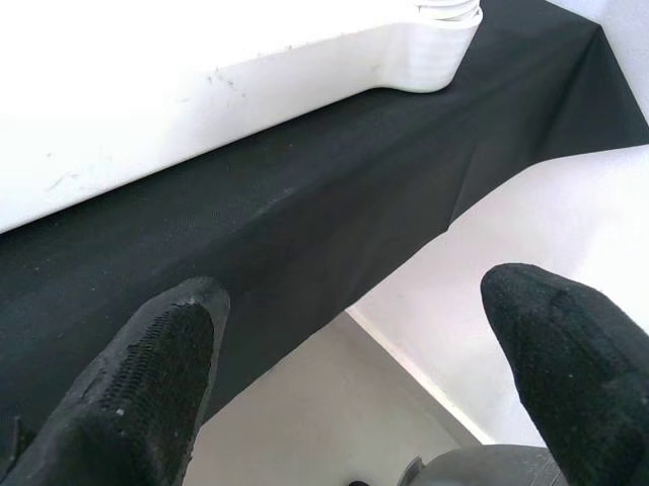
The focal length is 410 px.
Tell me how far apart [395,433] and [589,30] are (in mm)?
753

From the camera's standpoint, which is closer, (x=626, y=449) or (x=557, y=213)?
(x=626, y=449)

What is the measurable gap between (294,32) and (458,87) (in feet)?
0.443

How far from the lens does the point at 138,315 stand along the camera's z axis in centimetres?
7.7

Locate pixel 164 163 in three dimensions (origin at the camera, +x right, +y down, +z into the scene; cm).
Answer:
(-7.5, -3.6, 18.6)

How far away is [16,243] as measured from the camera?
16.3 cm

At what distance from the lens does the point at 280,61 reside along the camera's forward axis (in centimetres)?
19.5

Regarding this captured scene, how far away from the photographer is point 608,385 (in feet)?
0.202

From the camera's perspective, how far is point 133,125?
0.164m

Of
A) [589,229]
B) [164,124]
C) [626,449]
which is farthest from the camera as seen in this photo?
[589,229]

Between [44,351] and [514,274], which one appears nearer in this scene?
[514,274]

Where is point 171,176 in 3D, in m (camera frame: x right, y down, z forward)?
(-0.075, -0.031, 0.196)

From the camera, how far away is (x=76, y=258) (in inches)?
6.40

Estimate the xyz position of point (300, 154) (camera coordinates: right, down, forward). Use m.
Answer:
(-0.016, -0.046, 0.218)

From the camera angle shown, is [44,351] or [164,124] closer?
[44,351]

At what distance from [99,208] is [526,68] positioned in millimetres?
316

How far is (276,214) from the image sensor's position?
0.642 ft

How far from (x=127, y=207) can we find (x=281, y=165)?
0.245 ft

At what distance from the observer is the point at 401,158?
245 millimetres

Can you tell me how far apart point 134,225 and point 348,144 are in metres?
0.118

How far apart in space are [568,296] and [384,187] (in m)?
0.176

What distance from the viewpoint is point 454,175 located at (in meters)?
0.303

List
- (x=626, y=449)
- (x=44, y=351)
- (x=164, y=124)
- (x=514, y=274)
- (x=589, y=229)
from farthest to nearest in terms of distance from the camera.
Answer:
1. (x=589, y=229)
2. (x=164, y=124)
3. (x=44, y=351)
4. (x=514, y=274)
5. (x=626, y=449)
